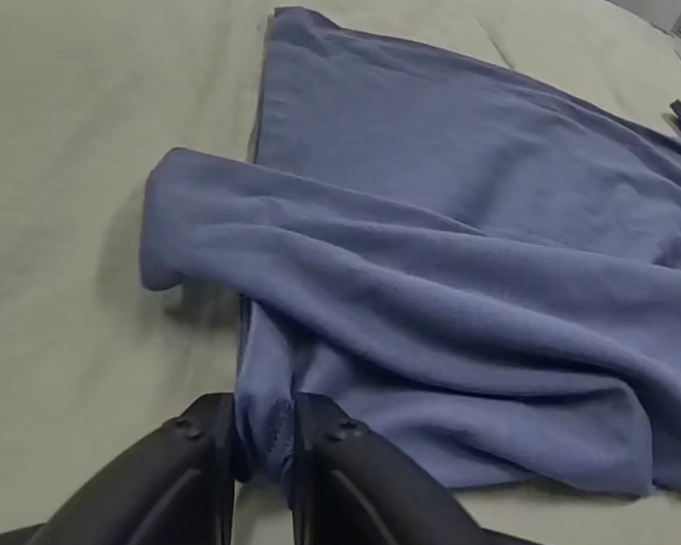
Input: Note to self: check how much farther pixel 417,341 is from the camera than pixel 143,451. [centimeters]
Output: about 7.3 cm
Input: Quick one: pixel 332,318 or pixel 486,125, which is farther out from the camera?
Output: pixel 486,125
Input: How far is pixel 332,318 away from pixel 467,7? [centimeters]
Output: about 43.0 cm
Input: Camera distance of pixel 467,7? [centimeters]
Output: about 43.9 cm
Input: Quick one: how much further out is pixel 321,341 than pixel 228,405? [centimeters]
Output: about 4.7 cm
